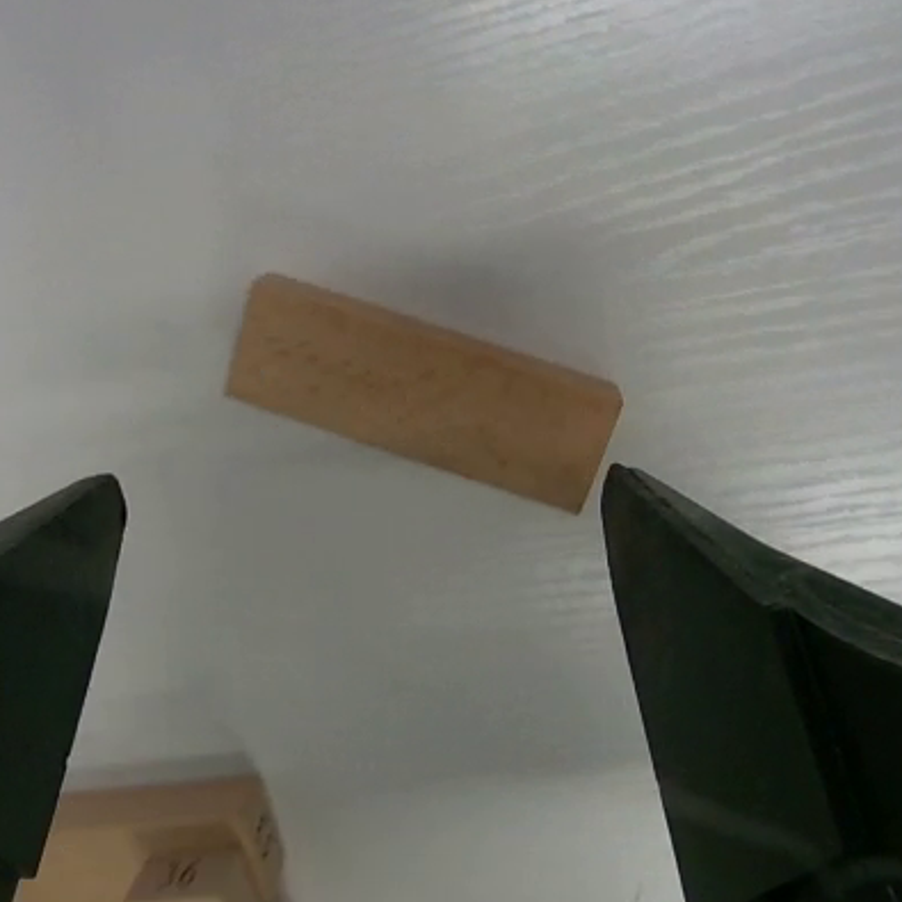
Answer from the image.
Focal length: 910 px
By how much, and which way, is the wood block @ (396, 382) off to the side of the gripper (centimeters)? Right by 0.6 centimeters
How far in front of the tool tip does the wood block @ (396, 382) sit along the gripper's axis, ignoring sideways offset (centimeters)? 2.9 centimeters
